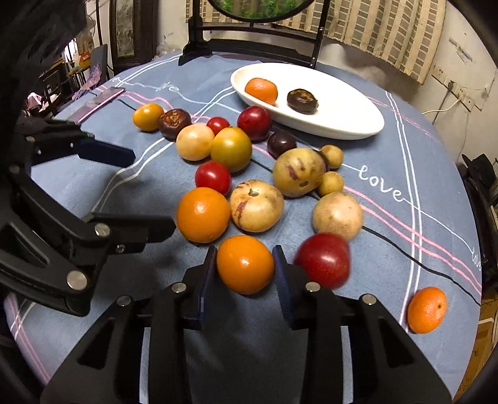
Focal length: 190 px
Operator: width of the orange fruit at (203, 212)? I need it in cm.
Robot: I'd put it at 3.7 centimeters.
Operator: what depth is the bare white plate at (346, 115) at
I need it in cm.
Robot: Estimated at 26.3 centimeters.
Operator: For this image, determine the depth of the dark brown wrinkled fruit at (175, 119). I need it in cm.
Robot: 19.8 centimeters.
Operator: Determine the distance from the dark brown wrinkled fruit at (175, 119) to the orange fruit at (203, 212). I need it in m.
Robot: They're about 0.141 meters apart.
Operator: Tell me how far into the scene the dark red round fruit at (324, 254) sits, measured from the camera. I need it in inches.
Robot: Estimated at 4.1 inches.
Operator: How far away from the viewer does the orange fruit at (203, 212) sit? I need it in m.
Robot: It's roughly 0.121 meters from the lens.
